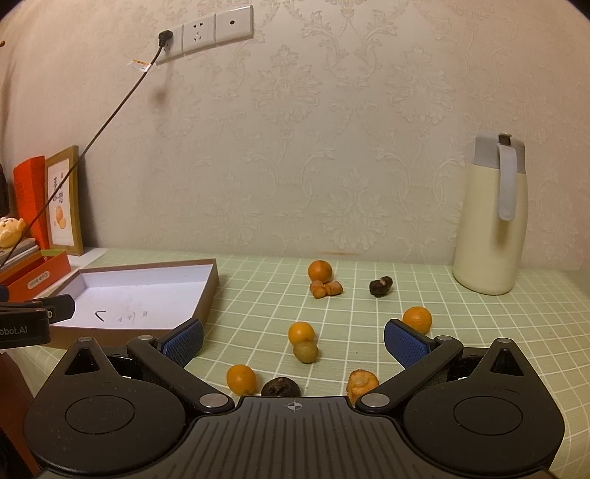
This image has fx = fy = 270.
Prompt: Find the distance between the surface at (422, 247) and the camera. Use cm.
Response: about 53.4 centimeters

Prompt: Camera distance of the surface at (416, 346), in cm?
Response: about 9.9 centimeters

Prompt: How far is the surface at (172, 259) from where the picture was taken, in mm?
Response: about 590 millimeters

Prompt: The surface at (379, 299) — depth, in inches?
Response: about 16.6 inches

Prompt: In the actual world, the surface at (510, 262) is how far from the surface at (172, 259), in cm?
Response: about 68.2 centimeters

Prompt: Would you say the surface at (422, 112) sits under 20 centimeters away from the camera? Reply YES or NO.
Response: NO

